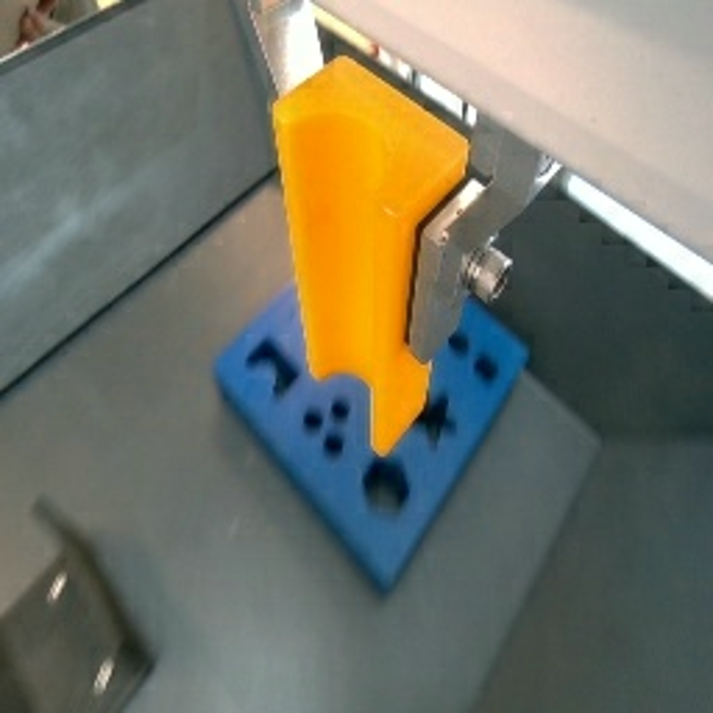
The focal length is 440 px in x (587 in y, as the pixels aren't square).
I'm trying to tell which is farther from the camera, the spot at (466, 516) or the spot at (246, 48).
Answer: the spot at (246, 48)
depth of the spot at (577, 555)
Report lengths in centimetres. Roughly is fine.
Answer: approx. 39 cm
depth from camera for the spot at (396, 196)
Report lengths in centimetres. Roughly is fine.
Answer: approx. 11 cm
How far back from the lens is the spot at (563, 218)? Report lengths in centimetres. Roughly is fine.
Answer: approx. 40 cm
Could you estimate how far the spot at (199, 614) is from the camera? Report lengths in centimetres. Roughly is fine.
Answer: approx. 38 cm
